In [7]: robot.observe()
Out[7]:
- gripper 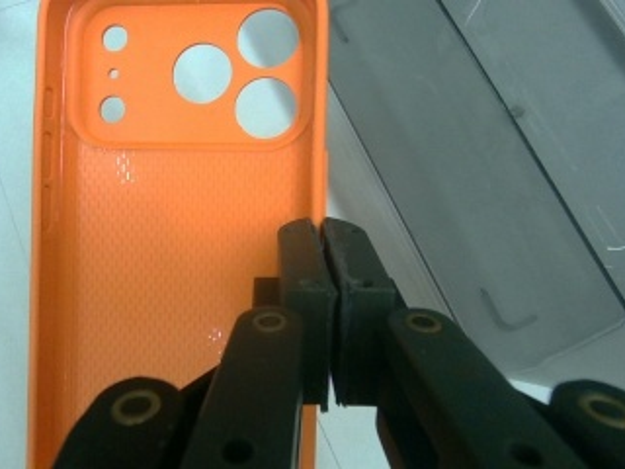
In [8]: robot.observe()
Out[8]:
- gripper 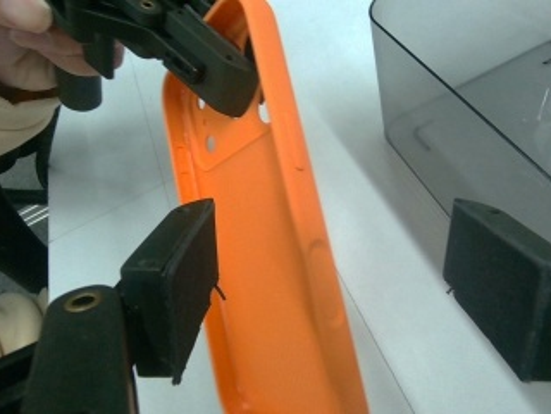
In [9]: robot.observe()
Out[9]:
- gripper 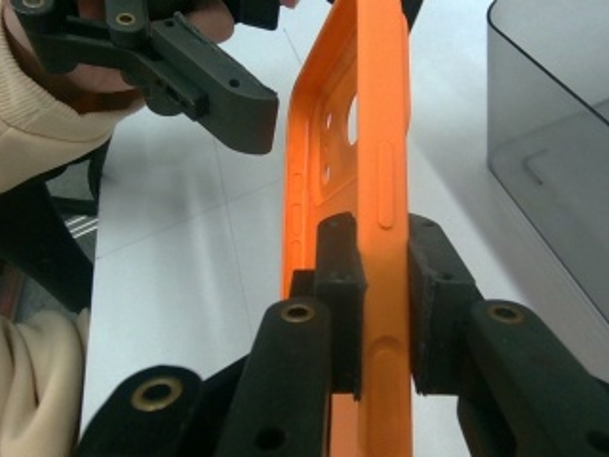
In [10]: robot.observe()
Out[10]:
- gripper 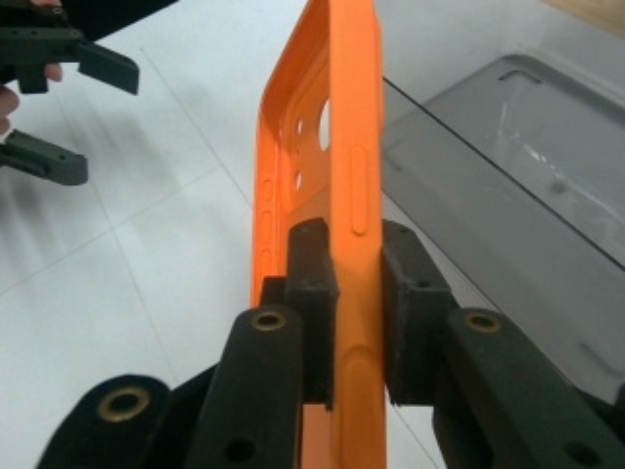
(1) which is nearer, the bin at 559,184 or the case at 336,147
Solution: Closer: the case
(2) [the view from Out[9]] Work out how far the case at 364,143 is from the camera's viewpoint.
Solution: Close to 3.7 inches.
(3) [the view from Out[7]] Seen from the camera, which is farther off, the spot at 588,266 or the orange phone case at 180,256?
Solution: I think the spot at 588,266.
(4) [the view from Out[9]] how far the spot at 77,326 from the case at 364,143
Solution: Around 17.3 inches.
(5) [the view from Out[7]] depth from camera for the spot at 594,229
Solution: Somewhere near 8.6 inches.
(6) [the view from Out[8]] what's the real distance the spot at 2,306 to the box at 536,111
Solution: My estimate is 21.6 inches.
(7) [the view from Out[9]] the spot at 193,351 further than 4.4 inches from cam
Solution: yes
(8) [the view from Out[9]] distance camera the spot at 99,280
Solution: Its depth is about 11.9 inches.
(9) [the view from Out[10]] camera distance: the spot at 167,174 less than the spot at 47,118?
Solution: yes
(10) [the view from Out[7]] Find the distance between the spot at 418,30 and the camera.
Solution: About 9.2 inches from the camera.
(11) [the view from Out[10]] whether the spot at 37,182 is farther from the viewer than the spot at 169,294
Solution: yes
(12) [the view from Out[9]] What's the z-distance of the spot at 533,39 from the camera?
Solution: The spot at 533,39 sits about 7.9 inches away.
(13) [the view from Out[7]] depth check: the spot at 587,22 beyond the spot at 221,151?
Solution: yes
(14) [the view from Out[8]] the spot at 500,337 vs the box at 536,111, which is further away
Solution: The box at 536,111 is the more distant one.
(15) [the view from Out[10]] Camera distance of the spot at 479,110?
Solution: Its depth is about 11.8 inches.
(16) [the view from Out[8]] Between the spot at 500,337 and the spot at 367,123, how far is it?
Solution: Straight line: 8.9 inches.
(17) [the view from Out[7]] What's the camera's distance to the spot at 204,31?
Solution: Depth: 3.9 inches.
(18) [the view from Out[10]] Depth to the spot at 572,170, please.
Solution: Roughly 10.3 inches from the viewpoint.
